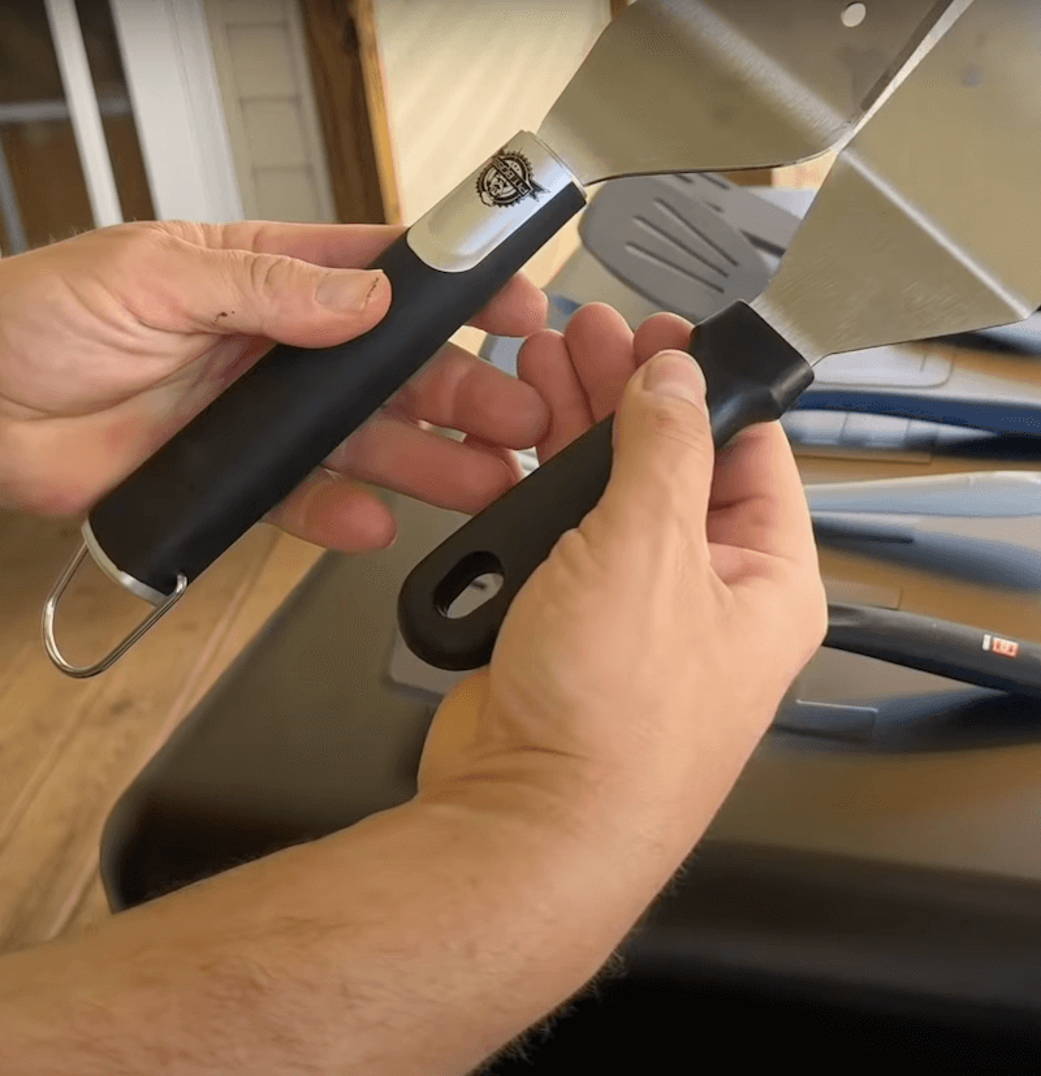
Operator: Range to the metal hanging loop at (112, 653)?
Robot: 40.1 centimeters
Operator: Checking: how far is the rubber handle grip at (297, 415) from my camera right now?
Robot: 39.0 centimeters
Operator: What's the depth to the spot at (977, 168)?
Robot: 39.7 centimeters
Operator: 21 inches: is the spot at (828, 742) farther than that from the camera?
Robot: no
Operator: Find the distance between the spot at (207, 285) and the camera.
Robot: 40.3 centimeters
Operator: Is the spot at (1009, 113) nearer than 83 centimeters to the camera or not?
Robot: yes
